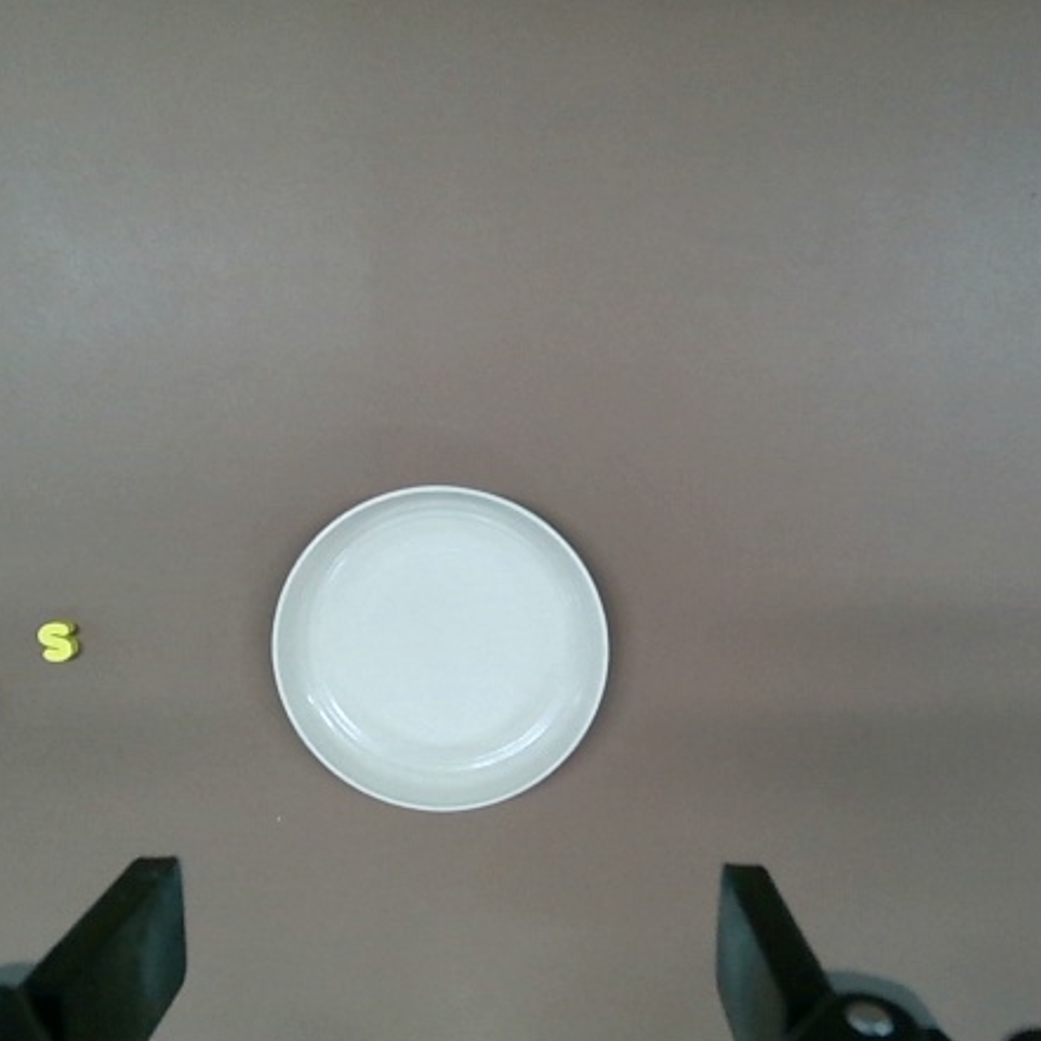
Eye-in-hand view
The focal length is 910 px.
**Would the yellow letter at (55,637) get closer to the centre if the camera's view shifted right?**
no

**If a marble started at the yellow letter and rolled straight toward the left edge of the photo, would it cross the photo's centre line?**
no

